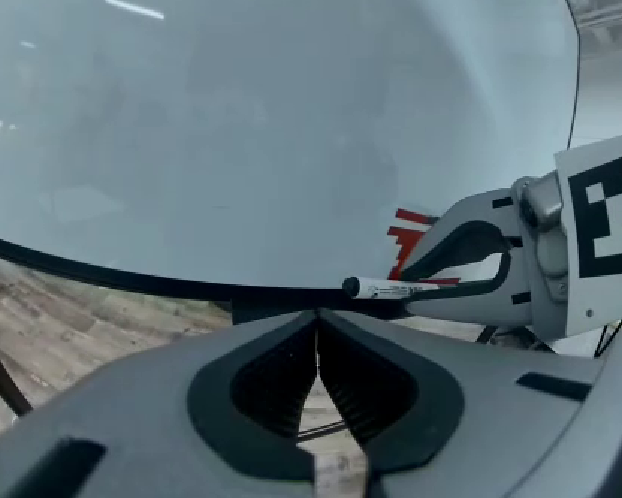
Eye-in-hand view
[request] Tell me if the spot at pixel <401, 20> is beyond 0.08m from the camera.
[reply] Yes.
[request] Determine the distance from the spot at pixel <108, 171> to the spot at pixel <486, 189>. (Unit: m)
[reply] 0.446
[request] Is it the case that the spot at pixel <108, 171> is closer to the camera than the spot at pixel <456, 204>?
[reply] Yes.
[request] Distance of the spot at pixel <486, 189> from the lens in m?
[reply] 0.289
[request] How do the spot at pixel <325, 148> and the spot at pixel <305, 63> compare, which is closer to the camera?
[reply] spot at pixel <305, 63>
